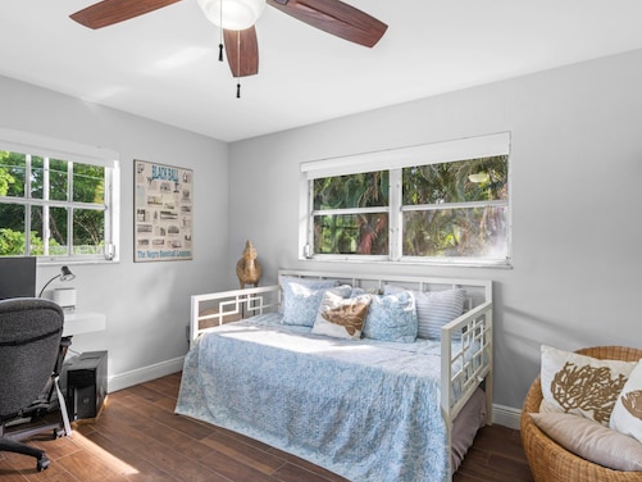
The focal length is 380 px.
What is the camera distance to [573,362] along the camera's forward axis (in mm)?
2055

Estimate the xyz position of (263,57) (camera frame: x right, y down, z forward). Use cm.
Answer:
(-35, -111, 230)

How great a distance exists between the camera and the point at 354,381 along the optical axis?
6.95 ft

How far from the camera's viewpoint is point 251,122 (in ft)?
11.5

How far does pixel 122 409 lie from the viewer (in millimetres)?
2844

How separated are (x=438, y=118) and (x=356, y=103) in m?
0.65

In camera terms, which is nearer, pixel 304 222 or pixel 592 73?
pixel 592 73

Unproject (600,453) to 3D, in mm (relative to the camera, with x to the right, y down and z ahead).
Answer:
(1178, 894, 1618)

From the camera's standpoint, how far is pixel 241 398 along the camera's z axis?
2548 millimetres

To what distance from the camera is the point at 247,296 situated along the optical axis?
12.2 feet

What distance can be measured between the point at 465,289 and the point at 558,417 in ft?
3.56

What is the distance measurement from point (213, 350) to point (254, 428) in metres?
0.60

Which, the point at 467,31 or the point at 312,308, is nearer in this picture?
the point at 467,31

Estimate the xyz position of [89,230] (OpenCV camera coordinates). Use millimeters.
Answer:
(-1924, -91, 3152)

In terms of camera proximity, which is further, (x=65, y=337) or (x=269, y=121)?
(x=269, y=121)

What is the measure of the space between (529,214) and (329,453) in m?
1.97

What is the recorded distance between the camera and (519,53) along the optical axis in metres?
2.26

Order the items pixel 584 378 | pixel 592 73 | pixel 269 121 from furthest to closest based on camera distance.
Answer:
1. pixel 269 121
2. pixel 592 73
3. pixel 584 378

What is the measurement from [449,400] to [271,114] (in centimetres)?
261

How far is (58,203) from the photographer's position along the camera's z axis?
2970 mm

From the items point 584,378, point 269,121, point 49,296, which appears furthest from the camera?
point 269,121

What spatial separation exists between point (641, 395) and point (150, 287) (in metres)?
3.47

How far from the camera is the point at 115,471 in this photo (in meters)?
2.08
